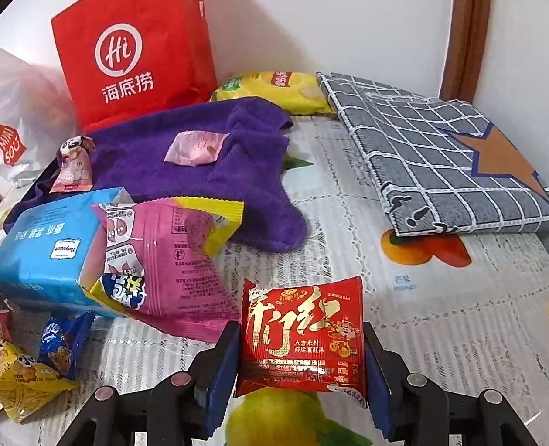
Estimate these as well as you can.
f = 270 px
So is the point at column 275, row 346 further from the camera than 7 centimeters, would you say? Yes.
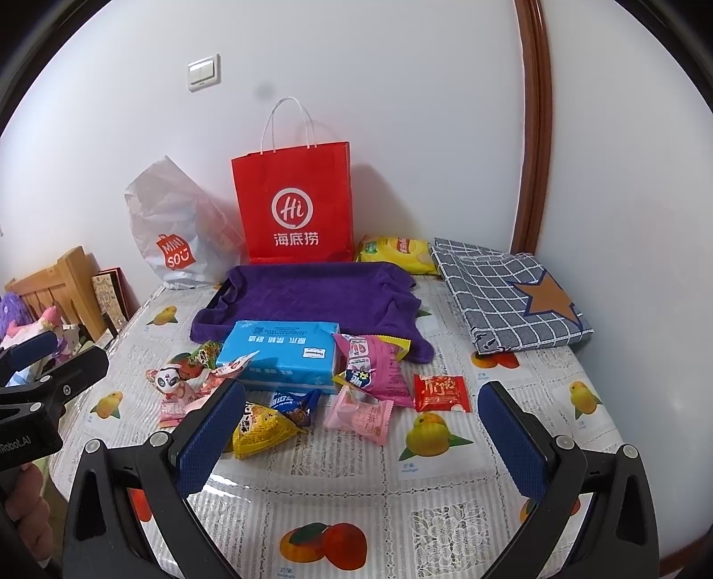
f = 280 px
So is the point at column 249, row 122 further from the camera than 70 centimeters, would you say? No.
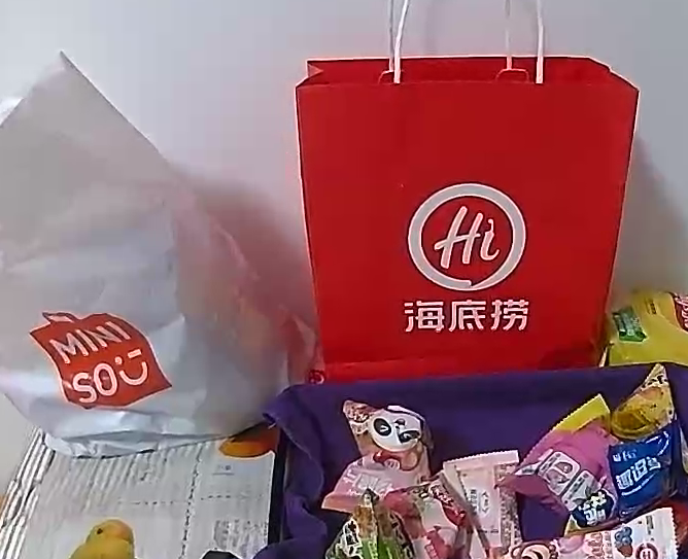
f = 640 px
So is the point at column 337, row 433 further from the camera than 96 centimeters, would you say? No.
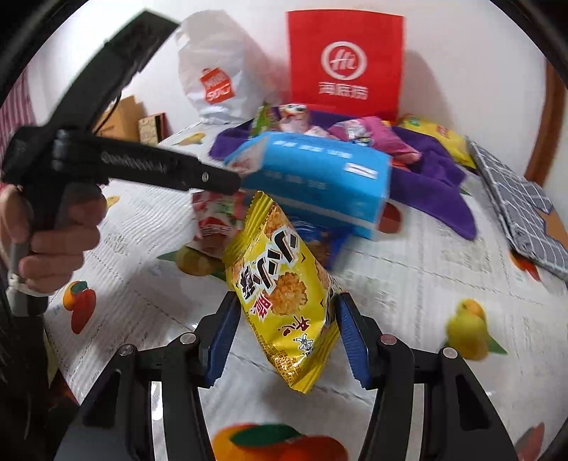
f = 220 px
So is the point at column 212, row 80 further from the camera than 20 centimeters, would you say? Yes.
